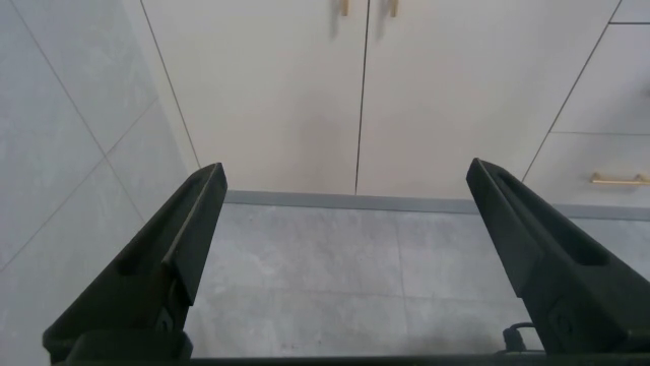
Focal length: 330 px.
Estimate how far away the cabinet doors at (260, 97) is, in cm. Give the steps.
Real span ≈ 38.3 cm
Opposite edges: (178, 97), (360, 97)
Span in pixels = 360 - 178 = 182 px
Depth = focal length × real span / span in pixels = 330 × 38.3 / 182 = 69.4 cm
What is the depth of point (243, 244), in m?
0.890
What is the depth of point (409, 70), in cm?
63.1
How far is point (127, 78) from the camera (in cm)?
59.2
